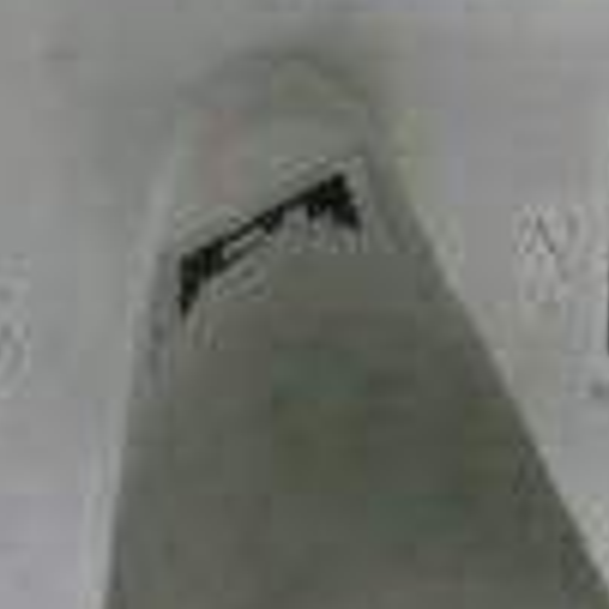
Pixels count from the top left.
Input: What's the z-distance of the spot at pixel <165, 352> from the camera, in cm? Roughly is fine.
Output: 9
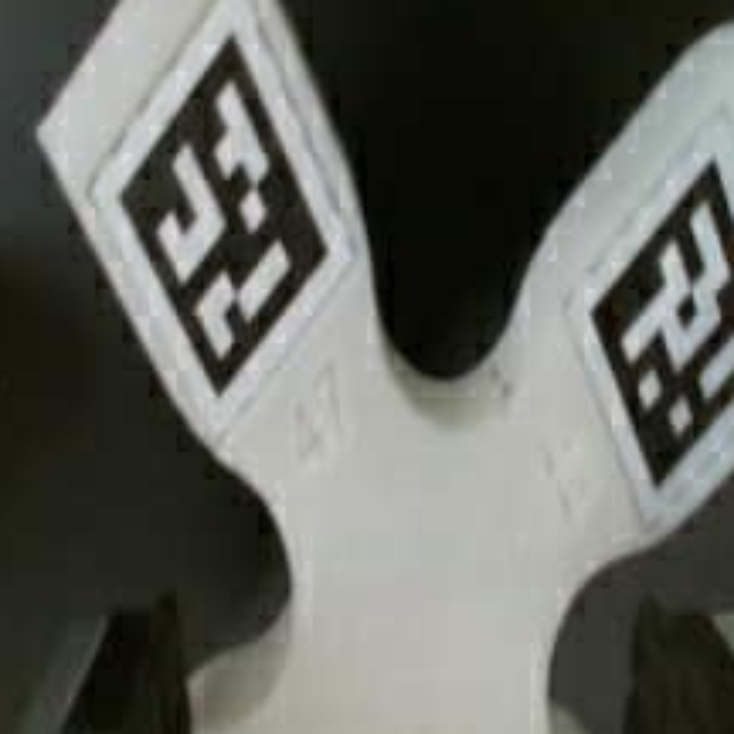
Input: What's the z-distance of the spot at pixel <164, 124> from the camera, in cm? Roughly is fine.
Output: 7
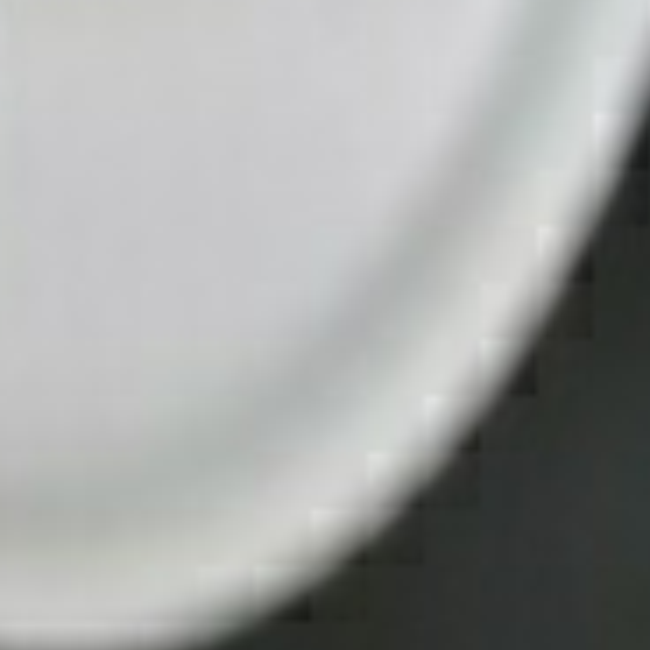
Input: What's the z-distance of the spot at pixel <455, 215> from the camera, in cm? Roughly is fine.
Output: 19
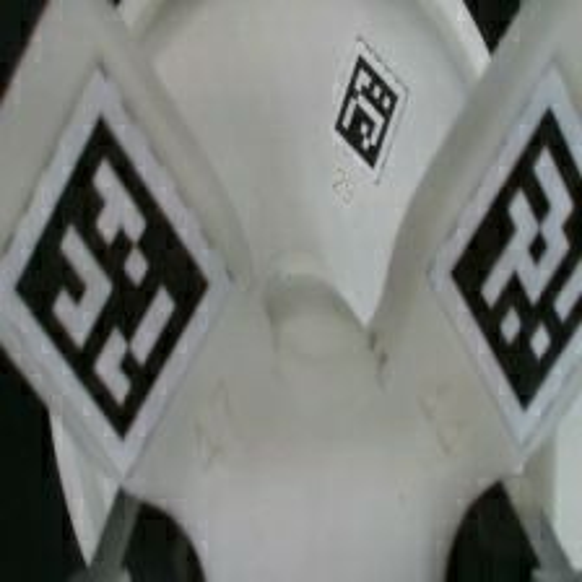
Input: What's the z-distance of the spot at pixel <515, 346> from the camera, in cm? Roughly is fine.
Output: 7
